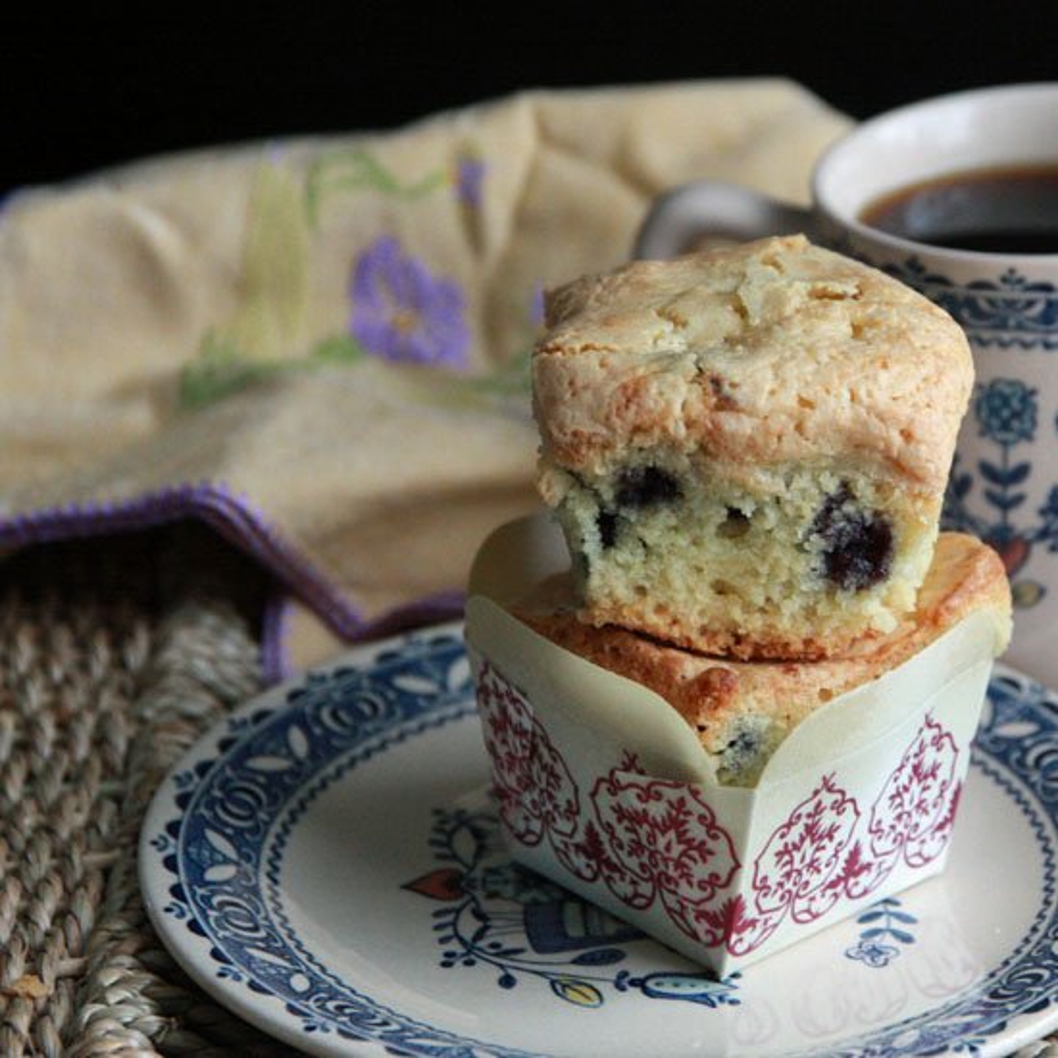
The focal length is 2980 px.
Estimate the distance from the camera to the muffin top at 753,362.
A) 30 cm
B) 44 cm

B)

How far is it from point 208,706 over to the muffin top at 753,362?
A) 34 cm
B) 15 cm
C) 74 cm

B)

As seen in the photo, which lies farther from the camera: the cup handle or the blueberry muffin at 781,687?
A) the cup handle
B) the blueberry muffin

A)

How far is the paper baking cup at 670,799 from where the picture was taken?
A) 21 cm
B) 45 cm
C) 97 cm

B)

